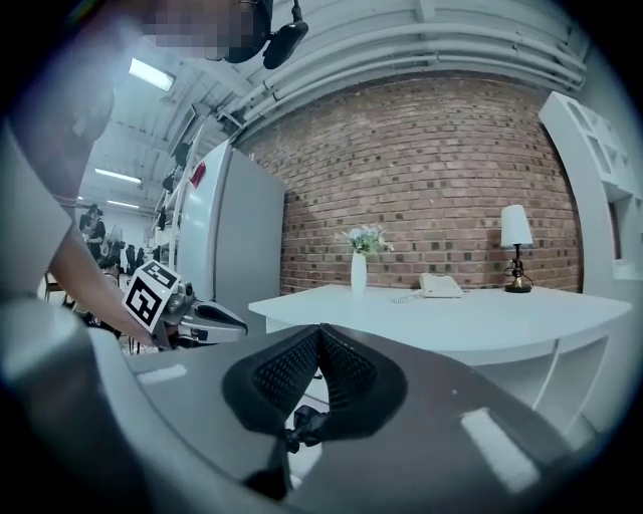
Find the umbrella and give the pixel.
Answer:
(305,426)

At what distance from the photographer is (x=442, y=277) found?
617mm

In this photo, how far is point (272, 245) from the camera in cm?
101.4

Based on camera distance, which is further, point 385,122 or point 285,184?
point 285,184

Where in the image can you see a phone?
(438, 286)

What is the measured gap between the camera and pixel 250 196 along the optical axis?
816 millimetres

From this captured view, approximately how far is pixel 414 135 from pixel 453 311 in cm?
104.3

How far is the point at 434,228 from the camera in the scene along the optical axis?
0.700 meters

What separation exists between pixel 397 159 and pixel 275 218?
89.7cm

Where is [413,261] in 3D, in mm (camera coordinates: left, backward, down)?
(-489, -744, 43)

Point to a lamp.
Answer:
[515, 242]

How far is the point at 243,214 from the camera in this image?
2.554 feet

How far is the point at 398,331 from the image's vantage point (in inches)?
11.13

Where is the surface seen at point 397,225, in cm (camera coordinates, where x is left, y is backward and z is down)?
(-42.2, -79.5, -15.8)

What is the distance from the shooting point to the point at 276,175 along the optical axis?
49.89 inches

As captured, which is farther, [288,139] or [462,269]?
[288,139]

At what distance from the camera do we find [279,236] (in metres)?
1.079

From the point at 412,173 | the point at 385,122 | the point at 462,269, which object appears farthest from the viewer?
the point at 385,122

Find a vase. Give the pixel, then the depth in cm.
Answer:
(358,271), 70.6 cm

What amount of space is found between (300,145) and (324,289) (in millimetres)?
1223

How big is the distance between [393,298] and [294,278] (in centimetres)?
71.9
